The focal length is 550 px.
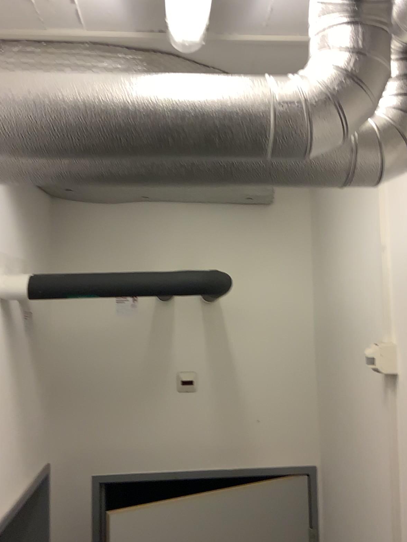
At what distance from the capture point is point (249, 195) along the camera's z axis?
256 cm

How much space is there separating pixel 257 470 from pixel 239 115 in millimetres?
1868

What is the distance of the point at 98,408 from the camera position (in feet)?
8.01

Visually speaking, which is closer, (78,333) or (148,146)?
(148,146)

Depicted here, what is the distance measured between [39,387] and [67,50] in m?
1.39

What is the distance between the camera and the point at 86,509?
2.41 metres

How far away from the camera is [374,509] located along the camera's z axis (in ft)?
5.70

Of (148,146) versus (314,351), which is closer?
(148,146)

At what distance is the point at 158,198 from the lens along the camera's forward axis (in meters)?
2.51

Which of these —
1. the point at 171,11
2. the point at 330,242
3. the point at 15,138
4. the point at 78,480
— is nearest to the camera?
the point at 15,138

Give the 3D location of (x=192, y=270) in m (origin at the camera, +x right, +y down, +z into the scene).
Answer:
(-0.05, 0.00, 2.36)

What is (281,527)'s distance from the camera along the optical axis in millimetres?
2396

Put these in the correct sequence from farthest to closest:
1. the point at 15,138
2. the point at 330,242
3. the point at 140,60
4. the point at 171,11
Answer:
the point at 330,242
the point at 140,60
the point at 171,11
the point at 15,138

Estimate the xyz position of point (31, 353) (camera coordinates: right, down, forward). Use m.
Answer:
(-0.71, 0.34, 2.29)

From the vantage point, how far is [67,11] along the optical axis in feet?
5.14

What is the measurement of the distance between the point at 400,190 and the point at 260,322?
1154 millimetres

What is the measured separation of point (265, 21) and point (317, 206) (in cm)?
96

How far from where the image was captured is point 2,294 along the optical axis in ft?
5.75

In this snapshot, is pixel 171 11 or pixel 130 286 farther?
pixel 130 286

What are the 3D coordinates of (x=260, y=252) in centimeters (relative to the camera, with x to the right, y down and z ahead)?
(26, -9, 257)

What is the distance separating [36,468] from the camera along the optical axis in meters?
2.23

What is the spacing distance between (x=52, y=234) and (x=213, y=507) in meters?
1.34

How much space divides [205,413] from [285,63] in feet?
4.94
